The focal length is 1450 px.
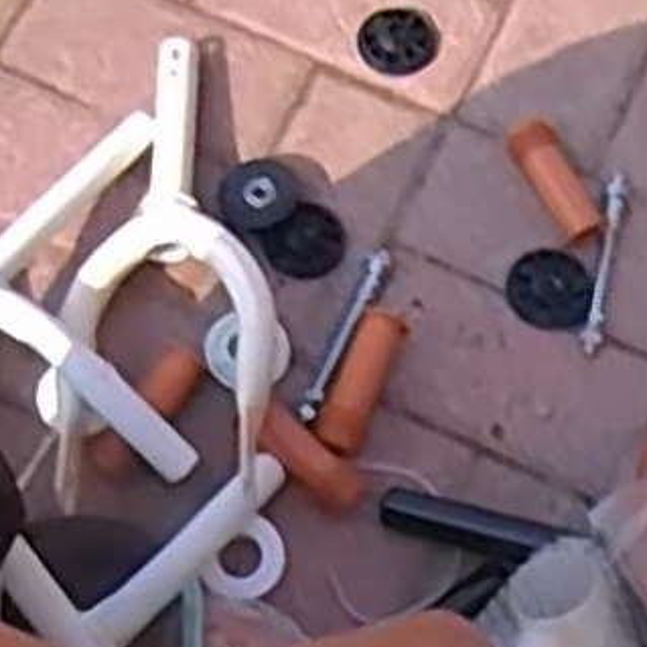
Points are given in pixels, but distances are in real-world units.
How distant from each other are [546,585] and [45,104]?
1.409ft

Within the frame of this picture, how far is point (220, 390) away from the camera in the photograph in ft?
2.796

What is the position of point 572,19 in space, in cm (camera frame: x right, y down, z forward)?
(16.7, -20.4, 96.2)

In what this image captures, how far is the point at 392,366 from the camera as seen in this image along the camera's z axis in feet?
2.881

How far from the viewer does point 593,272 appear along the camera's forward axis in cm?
89.9

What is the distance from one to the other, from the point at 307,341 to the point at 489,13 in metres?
0.261

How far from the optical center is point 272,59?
0.940 m

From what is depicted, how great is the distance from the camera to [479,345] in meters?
0.890

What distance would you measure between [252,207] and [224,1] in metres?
0.156

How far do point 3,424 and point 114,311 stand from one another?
0.317 feet

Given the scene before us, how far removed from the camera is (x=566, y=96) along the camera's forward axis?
0.940 m

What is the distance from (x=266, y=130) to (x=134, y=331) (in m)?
0.155

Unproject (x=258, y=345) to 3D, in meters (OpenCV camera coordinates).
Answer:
(-0.038, 0.012, 0.839)

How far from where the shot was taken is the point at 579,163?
92.3 cm

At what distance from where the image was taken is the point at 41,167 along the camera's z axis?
89.9 cm

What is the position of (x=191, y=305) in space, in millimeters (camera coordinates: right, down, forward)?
(-82, -12, 897)

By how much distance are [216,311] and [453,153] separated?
7.19 inches

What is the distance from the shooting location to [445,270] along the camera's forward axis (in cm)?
90.1
